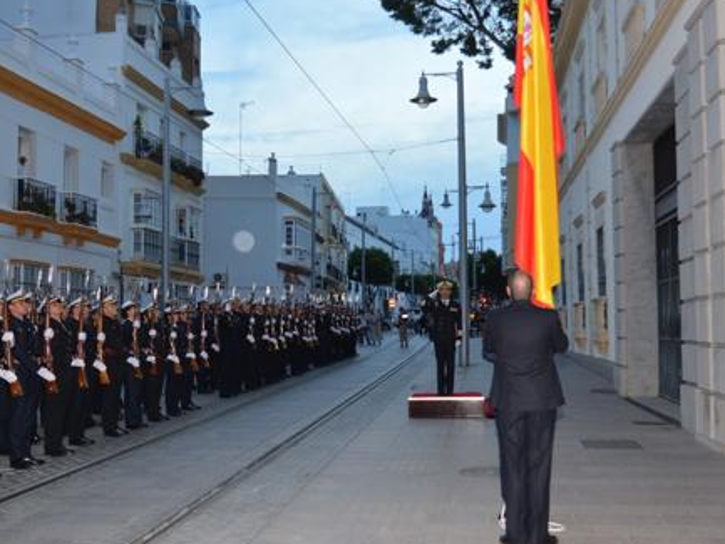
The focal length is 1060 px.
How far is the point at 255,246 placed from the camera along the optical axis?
62703mm

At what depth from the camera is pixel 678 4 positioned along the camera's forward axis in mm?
13423

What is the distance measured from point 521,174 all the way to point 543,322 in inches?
104

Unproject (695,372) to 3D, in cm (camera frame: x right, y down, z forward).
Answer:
(393, 119, 1267)

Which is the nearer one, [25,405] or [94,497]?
[94,497]

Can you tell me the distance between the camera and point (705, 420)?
12.1m

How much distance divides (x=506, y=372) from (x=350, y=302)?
4208 cm

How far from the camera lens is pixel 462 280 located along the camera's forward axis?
93.6 ft

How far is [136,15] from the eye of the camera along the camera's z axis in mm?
46689

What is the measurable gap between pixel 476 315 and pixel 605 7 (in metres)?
40.7

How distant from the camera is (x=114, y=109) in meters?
35.1

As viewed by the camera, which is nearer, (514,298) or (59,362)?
(514,298)

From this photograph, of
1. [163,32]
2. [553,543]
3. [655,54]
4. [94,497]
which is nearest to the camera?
[553,543]

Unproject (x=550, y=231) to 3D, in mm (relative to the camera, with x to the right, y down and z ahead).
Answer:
(1615, -347, 9211)

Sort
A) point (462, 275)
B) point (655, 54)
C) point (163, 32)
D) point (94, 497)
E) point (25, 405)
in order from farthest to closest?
point (163, 32) → point (462, 275) → point (655, 54) → point (25, 405) → point (94, 497)

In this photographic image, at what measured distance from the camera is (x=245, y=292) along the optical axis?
2334 inches

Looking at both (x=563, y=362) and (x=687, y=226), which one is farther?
(x=563, y=362)

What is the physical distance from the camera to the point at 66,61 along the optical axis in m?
32.2

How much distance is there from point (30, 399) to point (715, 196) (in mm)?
7898

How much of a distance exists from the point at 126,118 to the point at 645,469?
29.1 meters

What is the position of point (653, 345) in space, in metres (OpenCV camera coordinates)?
(4.90, 1.24, 18.04)

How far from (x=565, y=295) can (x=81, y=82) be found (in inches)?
641

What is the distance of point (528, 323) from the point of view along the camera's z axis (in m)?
7.54
